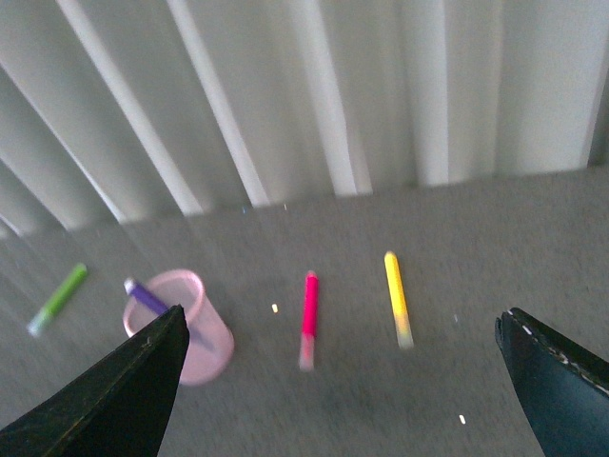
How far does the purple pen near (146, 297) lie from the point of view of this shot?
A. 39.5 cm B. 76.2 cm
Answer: A. 39.5 cm
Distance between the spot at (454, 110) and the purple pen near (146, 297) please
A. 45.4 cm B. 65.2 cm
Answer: A. 45.4 cm
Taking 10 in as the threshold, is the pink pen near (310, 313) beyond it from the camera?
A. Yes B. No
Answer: A. Yes
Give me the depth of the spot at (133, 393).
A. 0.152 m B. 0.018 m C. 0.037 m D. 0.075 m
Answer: D. 0.075 m
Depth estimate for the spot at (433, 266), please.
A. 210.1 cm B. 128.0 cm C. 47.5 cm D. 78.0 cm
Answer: C. 47.5 cm
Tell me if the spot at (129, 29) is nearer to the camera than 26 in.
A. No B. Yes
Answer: B. Yes
